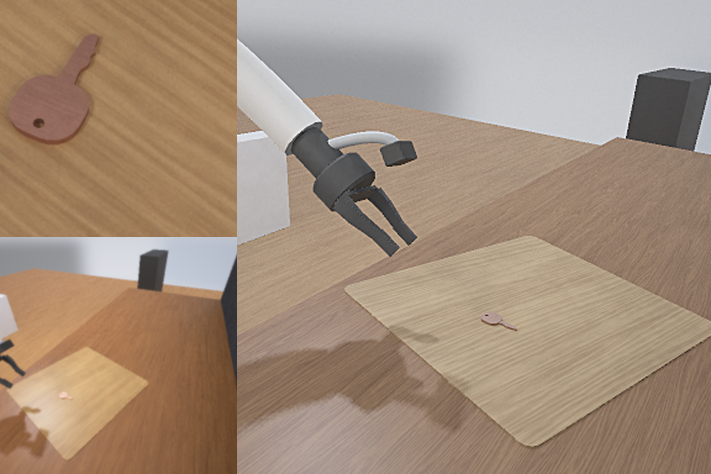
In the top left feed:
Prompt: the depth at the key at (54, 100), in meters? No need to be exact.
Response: ~0.23 m

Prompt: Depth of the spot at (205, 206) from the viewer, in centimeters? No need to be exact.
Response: ~21 cm

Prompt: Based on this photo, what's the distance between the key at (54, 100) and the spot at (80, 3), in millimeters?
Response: ~51 mm

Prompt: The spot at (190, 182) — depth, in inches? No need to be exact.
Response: ~9 in

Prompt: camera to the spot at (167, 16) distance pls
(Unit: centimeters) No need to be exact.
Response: ~26 cm

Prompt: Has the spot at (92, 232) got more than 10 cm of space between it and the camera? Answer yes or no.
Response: yes

